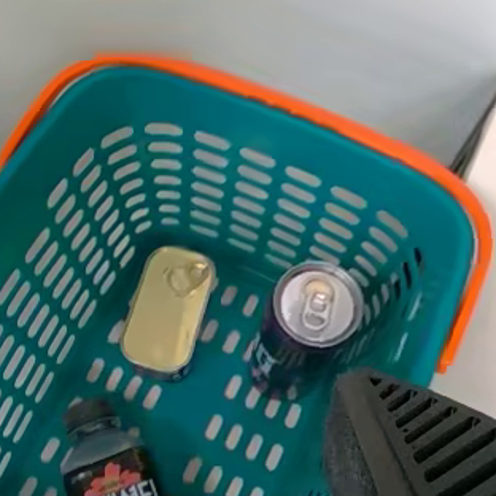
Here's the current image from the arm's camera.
At full length, the gold tin at (180, 277) measures close to 4.2 inches.
The real width of the gold tin at (180, 277) is roughly 2.2 inches.
The z-distance from the camera to the gold tin at (180, 277) is 19.5 inches.
